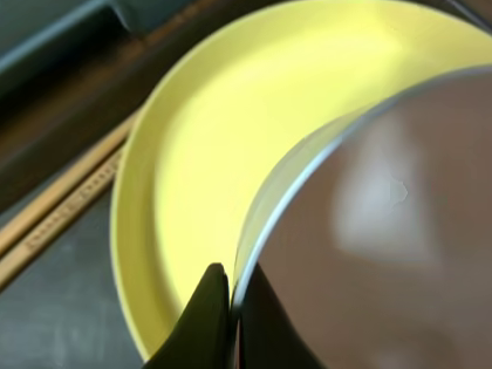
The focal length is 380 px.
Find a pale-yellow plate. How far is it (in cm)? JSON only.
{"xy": [314, 57], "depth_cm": 17.5}
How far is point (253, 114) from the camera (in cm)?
17.2
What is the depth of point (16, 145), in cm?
17.3
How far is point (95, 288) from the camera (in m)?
0.16
